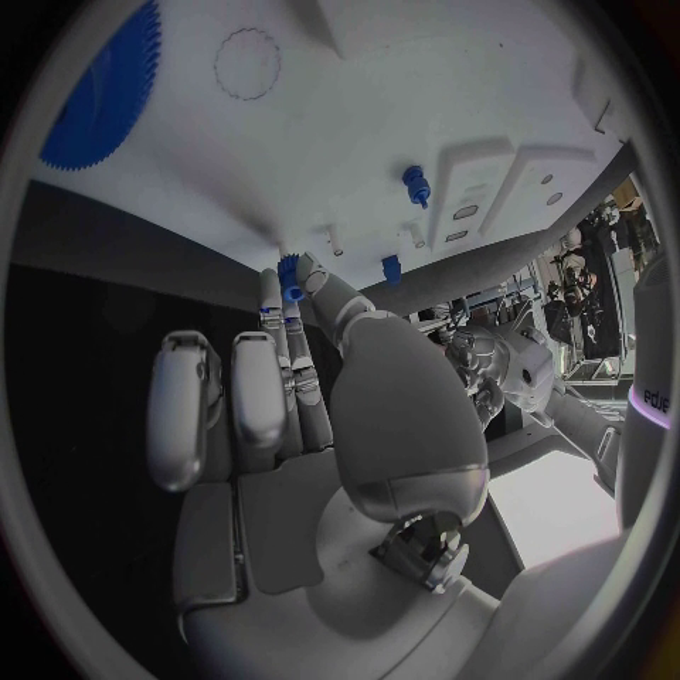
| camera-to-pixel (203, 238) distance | 9.9cm |
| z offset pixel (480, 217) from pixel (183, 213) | 5.7cm |
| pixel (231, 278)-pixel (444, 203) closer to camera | pixel (444, 203) |
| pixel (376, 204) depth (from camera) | 11.9cm |
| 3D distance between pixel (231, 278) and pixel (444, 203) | 18.6cm |
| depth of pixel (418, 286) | 33.1cm |
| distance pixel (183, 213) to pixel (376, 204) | 12.2cm |
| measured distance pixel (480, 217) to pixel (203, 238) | 22.9cm |
